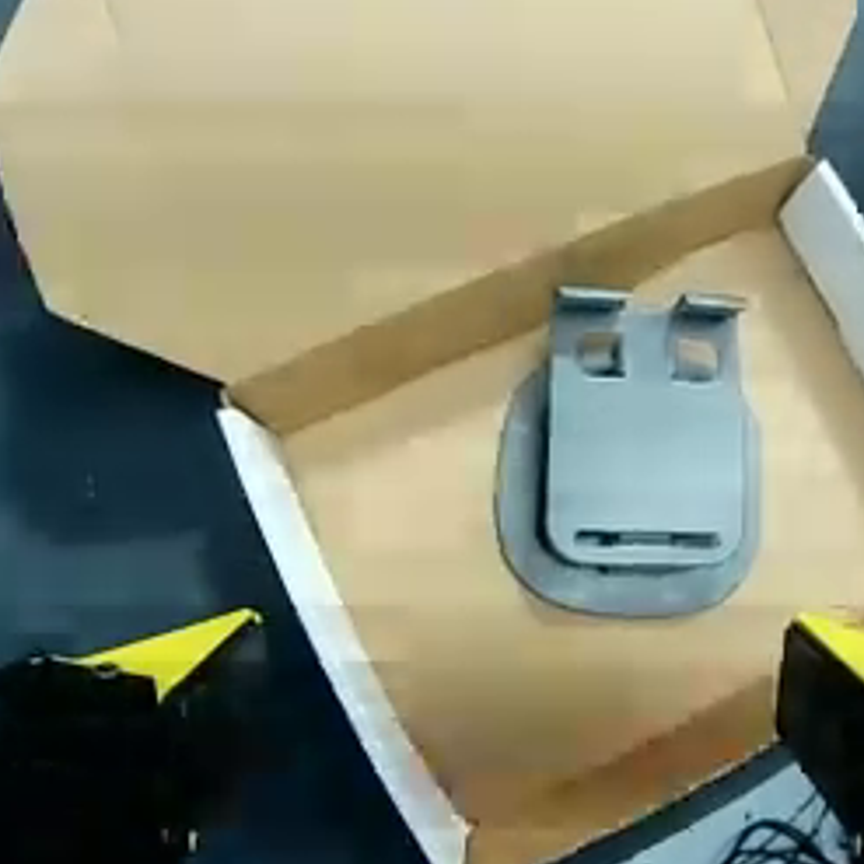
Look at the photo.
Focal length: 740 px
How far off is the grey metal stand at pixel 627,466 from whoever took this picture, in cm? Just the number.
20.5
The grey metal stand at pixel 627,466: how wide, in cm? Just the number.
7.6
